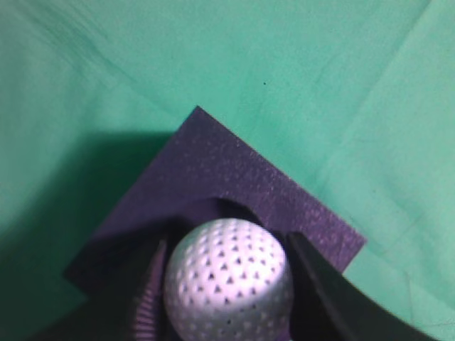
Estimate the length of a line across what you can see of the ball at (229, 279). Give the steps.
Real size ≈ 3.3 cm
Edge pixels: (164, 279), (291, 279)
Size in the image = 291 − 164 = 127 px
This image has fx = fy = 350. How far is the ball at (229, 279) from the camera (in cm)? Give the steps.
Distance from the camera = focal length × real size / size in the image = 350 × 3.3 / 127 = 9.1 cm
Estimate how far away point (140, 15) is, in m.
0.22
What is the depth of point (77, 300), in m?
0.21
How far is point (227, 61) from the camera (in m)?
0.22
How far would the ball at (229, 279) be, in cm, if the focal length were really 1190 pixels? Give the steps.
Distance from the camera = focal length × real size / size in the image = 1190 × 3.3 / 127 = 30.9 cm
